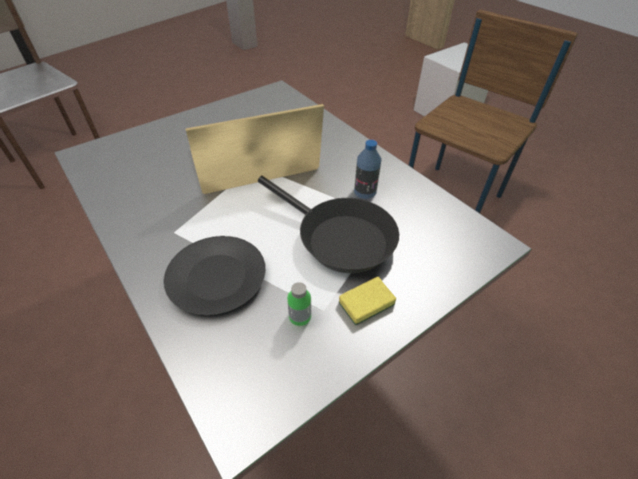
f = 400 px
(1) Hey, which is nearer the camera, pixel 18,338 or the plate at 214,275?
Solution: the plate at 214,275
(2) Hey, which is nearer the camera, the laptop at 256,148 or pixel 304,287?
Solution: pixel 304,287
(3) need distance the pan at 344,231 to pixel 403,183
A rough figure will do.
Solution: around 273 millimeters
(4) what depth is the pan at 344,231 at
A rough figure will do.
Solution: around 1011 millimeters
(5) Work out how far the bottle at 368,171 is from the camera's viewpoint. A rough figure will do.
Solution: around 1038 millimeters
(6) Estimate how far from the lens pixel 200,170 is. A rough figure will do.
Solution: around 1038 millimeters
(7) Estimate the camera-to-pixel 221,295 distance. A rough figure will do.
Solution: around 873 millimeters
